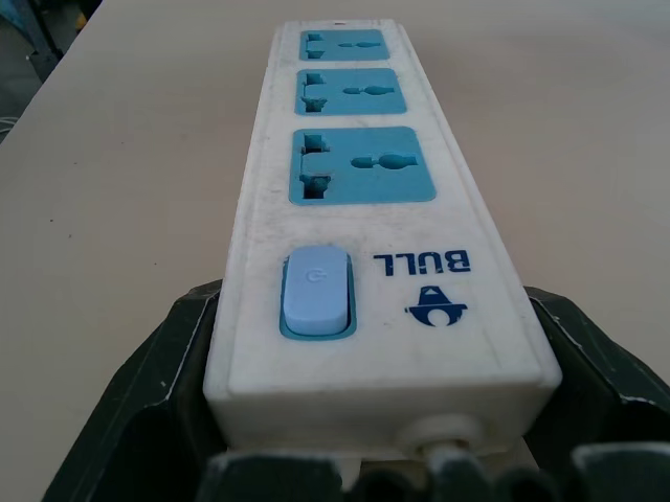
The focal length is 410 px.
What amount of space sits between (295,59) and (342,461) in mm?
130

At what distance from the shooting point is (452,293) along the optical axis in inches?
2.75

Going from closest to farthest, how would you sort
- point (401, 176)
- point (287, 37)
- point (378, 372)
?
point (378, 372)
point (401, 176)
point (287, 37)

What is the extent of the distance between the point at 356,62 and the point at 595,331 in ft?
0.382

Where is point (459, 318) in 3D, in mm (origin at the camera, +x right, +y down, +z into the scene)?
(21, 11, 67)

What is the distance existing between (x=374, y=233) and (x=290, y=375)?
0.107ft

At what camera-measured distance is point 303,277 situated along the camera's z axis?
6.9 cm

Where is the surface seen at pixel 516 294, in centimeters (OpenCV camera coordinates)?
(3.2, 0.7, 7.0)

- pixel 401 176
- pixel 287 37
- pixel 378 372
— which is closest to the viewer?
pixel 378 372

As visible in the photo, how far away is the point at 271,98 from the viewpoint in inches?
4.97

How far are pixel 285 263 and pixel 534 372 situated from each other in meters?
0.044

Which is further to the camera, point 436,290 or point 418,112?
point 418,112

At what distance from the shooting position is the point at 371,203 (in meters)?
0.088

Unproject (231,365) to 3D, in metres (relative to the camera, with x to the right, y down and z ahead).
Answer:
(-0.015, 0.017, 0.062)

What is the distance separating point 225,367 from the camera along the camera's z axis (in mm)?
62

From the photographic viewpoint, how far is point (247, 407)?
6.1cm

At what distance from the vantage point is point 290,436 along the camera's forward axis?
0.068 metres

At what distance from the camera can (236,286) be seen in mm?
73

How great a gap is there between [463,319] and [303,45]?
13.1cm

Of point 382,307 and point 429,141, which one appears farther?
point 429,141

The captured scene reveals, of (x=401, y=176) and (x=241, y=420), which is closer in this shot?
(x=241, y=420)

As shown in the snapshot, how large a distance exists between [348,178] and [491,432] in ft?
0.191

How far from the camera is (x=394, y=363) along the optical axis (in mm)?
62
